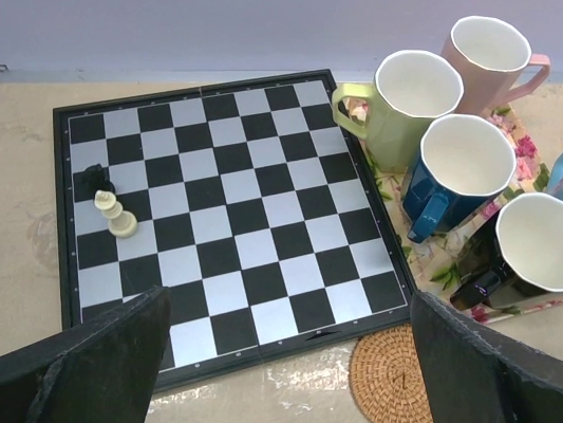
I want to know how far the woven coaster located at 385,371 is from the chessboard located at 265,231. [m] Reply in plain English. -> My estimate is 0.173 m.
Does the chessboard have a width larger than 0.13 m? Write 1 for yes and 0 for no. -> 1
